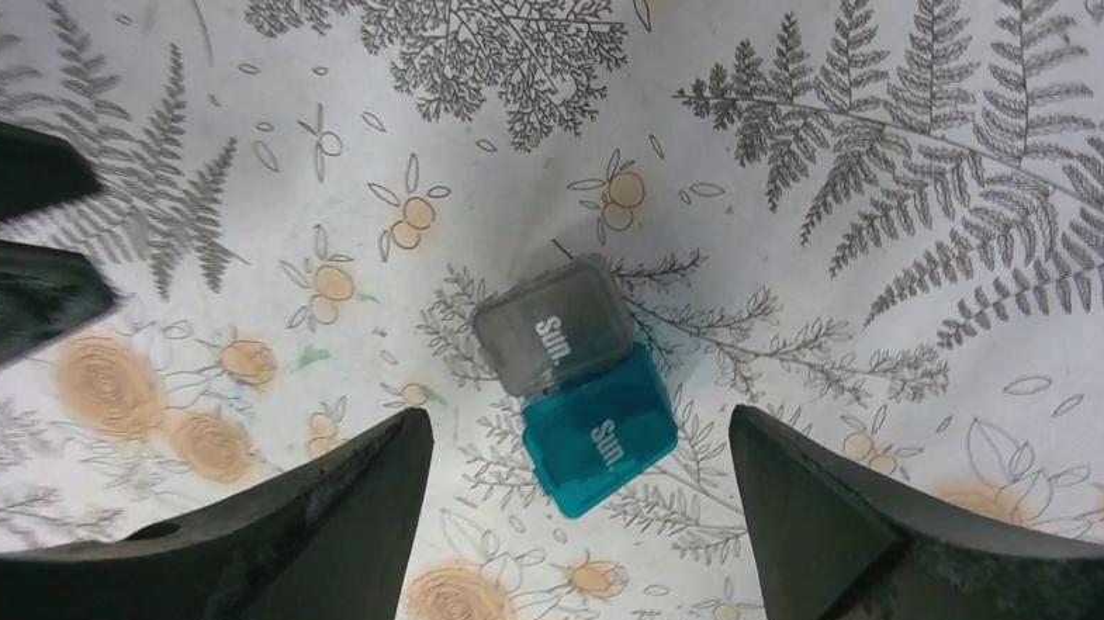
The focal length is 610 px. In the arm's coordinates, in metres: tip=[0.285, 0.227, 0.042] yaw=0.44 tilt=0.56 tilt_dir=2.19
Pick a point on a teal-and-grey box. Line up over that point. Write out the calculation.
Teal-and-grey box: at (577, 387)
Spot straight below the gripper: (583, 403)
Gap right in the image ≈ -0.002 m
Gap up in the image ≈ 0.003 m
Image right, in the arm's axes = (cos(yaw), sin(yaw)) = (cos(0.44), sin(0.44)) = (0.905, 0.426)
Image up, in the arm's axes = (-sin(yaw), cos(yaw)) = (-0.426, 0.905)
Move = gap right * image right + gap up * image up = -0.002 * (0.905, 0.426) + 0.003 * (-0.426, 0.905) = (-0.003, 0.002) m
New position = tip + move = (0.285, 0.227) + (-0.003, 0.002) = (0.282, 0.229) m
Distance to move = sqrt((-0.003)^2 + 0.002^2) = 0.004 m
Lined up to begin with (within 0.02 m)? 0.004 < 0.02, so yes
